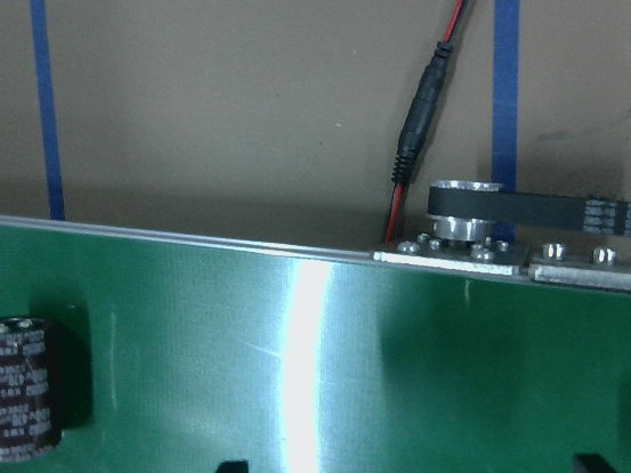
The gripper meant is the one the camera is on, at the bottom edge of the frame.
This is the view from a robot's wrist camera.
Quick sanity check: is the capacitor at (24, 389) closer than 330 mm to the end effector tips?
Yes
